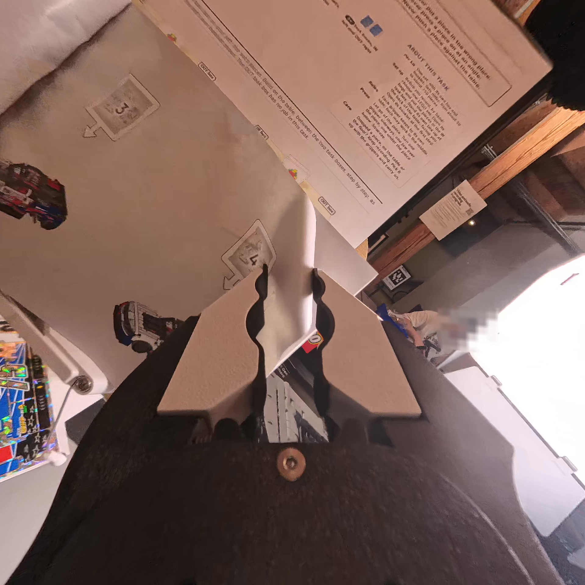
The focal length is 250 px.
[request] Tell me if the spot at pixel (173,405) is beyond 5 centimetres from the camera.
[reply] Yes.
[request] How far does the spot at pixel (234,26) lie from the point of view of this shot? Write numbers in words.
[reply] Eighteen centimetres.
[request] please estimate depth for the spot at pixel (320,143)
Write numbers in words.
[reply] Nineteen centimetres.
